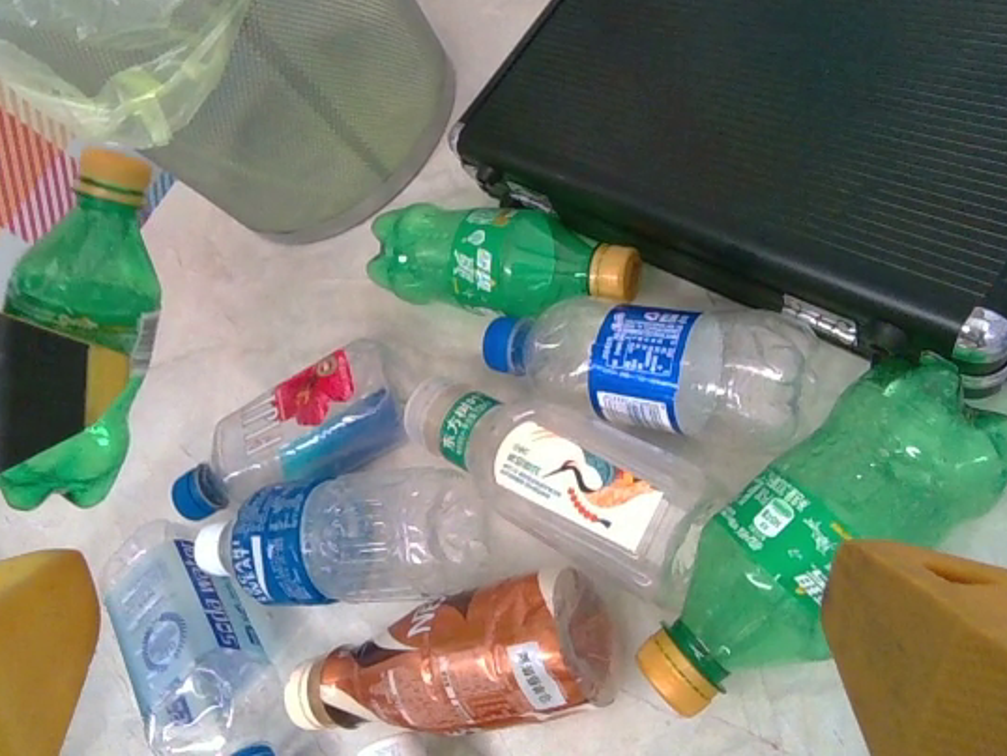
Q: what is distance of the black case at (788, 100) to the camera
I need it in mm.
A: Approx. 338 millimeters.
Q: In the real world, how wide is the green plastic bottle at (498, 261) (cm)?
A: Approx. 5.4 centimeters.
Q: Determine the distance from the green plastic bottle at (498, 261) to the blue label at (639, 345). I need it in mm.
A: Approx. 94 millimeters.
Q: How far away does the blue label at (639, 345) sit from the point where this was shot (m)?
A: Approx. 0.325 meters.
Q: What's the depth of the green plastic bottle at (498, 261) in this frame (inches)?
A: Approx. 15.2 inches.
